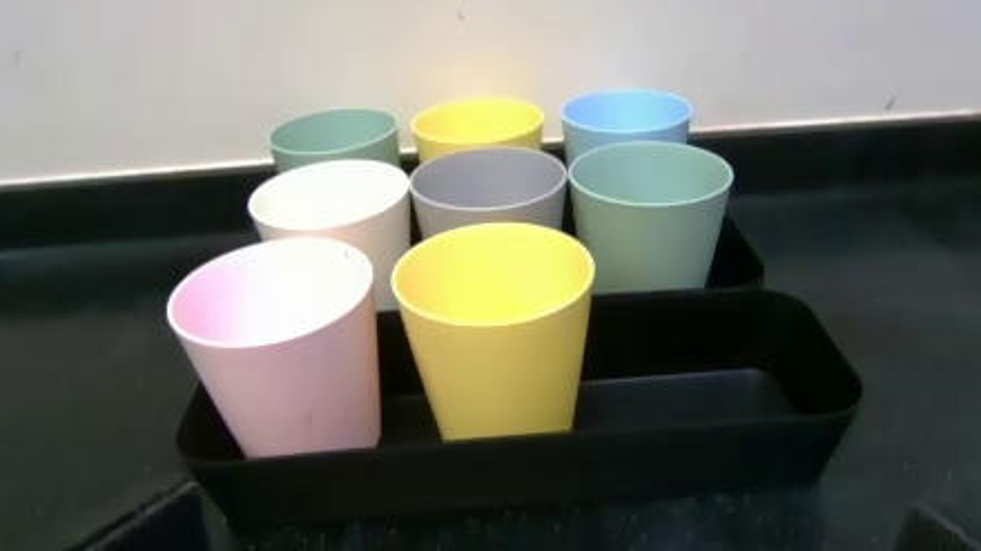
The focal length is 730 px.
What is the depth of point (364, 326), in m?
0.264
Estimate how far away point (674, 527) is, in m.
0.270
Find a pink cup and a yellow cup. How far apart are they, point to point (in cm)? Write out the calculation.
Pink cup: at (270, 306), depth ≈ 28.6 cm
Yellow cup: at (493, 277), depth ≈ 30.0 cm
Offset in the image plane ≈ 8.9 cm
Depth offset = 30.0 − 28.6 = 1.4 cm
Straight-line distance = √(offset in the image plane² + depth offset²) = √(8.9² + 1.4²) = 9.0 cm
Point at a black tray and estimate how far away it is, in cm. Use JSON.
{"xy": [721, 389], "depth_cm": 32.8}
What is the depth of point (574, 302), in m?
0.248
